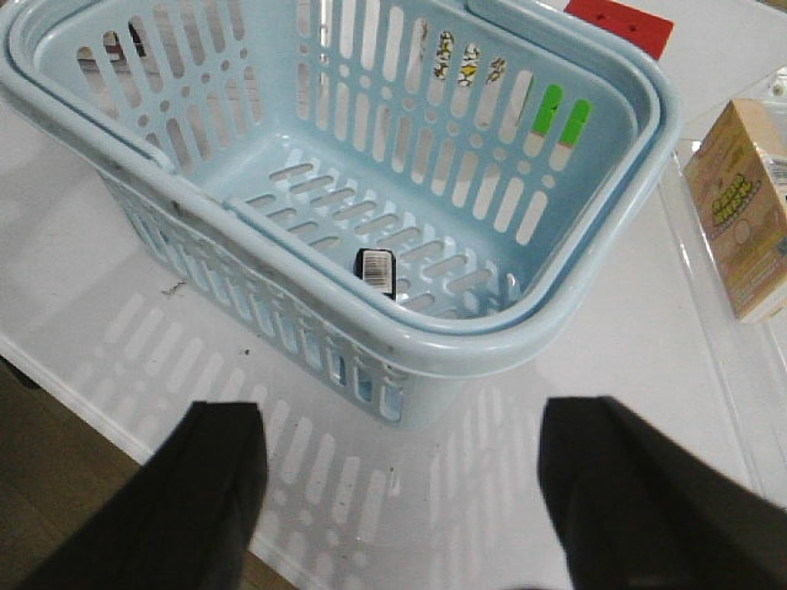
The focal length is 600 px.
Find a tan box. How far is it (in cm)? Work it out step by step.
Position in the image: (735, 175)
Edges: (735, 100), (735, 315)
Apparent size = 315 - 100 = 215 px
Real size ~ 16.5 cm
Distance from the camera = focal length * real size / apparent size = 600 * 16.5 / 215 = 46.0 cm
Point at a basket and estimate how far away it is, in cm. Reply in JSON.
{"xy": [485, 140], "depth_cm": 40.8}
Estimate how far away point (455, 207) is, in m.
0.47
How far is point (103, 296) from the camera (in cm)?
43.2
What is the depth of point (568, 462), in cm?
9.5
